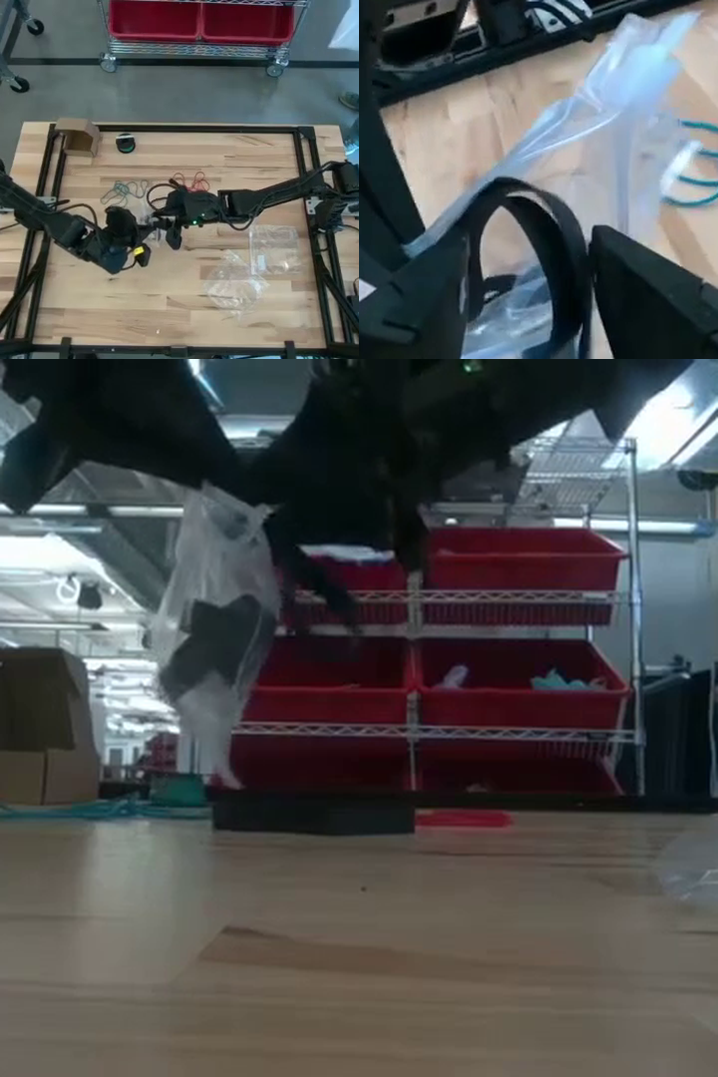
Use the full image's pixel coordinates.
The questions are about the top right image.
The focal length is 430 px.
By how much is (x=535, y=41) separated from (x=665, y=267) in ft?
1.323

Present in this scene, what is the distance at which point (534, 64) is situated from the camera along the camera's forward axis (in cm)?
45.3

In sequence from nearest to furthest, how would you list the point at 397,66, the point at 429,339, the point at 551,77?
1. the point at 429,339
2. the point at 397,66
3. the point at 551,77

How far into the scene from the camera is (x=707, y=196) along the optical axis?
0.306m

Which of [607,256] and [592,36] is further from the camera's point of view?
[592,36]

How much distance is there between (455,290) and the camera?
0.077m

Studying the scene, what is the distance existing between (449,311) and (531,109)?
0.345 m

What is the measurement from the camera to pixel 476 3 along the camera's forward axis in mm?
417

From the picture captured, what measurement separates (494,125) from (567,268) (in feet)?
1.004

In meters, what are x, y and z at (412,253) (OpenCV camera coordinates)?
(-0.030, 0.018, 0.101)

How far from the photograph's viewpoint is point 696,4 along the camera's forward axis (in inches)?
18.18

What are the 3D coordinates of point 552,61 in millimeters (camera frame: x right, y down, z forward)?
(14, -123, 449)

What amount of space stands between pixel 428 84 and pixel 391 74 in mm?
40

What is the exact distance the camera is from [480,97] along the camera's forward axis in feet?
1.432

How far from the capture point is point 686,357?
68 millimetres

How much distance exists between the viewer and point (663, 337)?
0.075 meters

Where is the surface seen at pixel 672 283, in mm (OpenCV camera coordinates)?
(23, 18, 77)

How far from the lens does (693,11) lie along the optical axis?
1.493 feet

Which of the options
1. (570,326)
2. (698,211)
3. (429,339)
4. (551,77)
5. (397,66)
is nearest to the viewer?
(429,339)

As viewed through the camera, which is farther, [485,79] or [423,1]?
[485,79]

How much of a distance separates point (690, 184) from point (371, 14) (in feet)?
0.845

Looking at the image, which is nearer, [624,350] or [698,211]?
[624,350]
